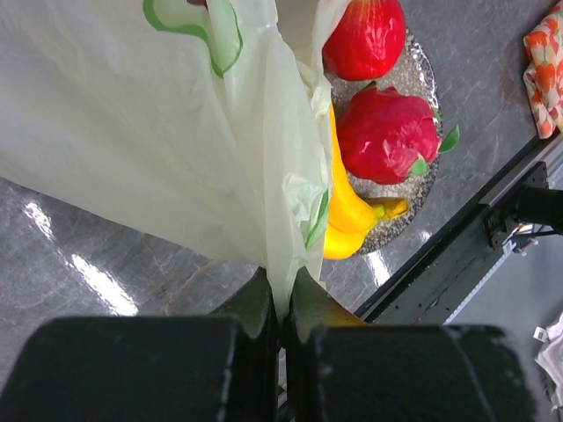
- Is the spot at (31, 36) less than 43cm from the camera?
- Yes
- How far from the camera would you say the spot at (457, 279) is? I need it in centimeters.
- 55.7cm
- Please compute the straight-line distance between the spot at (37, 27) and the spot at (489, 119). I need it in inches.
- 22.8in
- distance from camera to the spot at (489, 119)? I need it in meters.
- 0.540m
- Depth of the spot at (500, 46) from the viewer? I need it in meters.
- 0.525m
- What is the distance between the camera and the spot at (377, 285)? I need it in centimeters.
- 46.5cm
